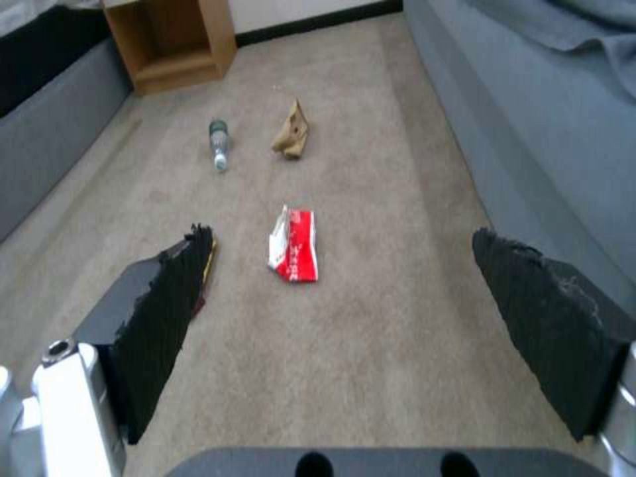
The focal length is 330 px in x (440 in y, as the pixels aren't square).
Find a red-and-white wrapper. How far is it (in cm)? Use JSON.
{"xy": [293, 244], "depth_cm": 66.9}
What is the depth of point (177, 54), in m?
1.505
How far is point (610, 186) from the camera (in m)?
0.298
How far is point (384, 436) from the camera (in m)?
0.440
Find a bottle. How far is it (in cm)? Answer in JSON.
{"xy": [218, 143], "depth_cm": 95.1}
